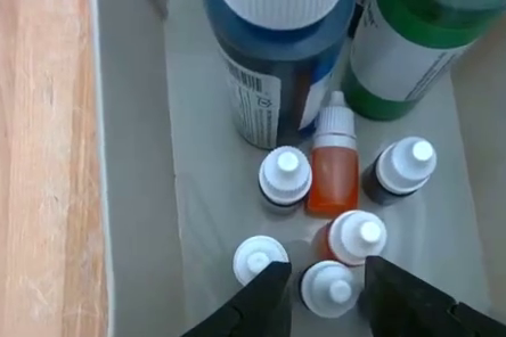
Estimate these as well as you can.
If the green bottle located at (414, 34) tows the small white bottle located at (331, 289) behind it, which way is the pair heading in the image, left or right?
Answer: Right.
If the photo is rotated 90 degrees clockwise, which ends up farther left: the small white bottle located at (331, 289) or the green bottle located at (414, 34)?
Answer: The small white bottle.
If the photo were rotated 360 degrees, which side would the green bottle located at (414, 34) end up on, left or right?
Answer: Right.
